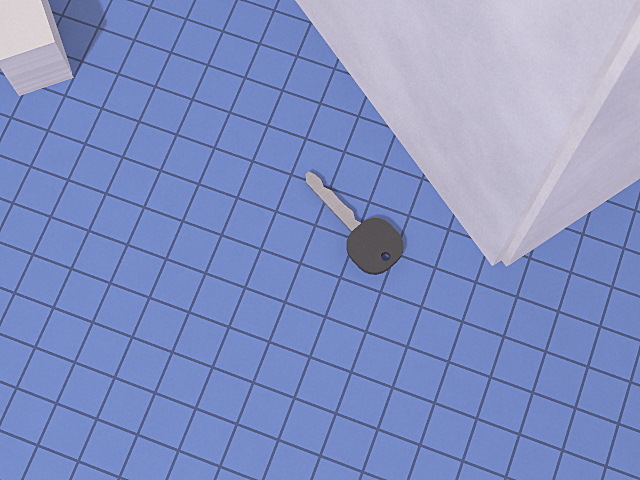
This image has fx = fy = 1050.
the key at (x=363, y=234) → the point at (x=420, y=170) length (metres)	0.039
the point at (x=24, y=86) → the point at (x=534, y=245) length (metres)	0.230
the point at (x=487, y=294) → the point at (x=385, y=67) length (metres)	0.103
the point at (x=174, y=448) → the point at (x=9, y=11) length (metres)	0.194
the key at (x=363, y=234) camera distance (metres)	0.440
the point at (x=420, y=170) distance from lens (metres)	0.453
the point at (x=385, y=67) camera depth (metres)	0.416
